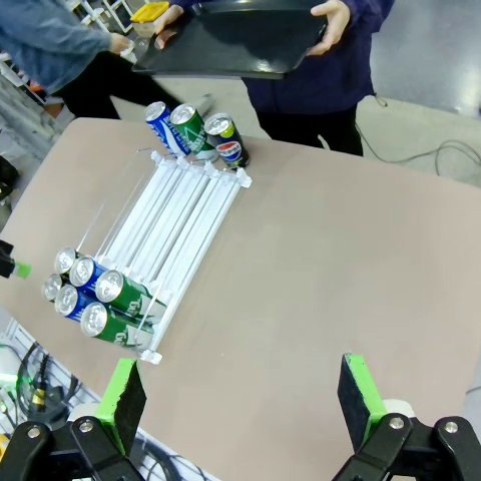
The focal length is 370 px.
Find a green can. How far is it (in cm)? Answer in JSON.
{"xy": [115, 290], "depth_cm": 50.7}
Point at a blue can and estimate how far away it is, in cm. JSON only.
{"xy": [158, 114], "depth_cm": 66.2}
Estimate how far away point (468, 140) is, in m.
1.514
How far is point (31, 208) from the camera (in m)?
0.911
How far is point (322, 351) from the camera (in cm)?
51.9
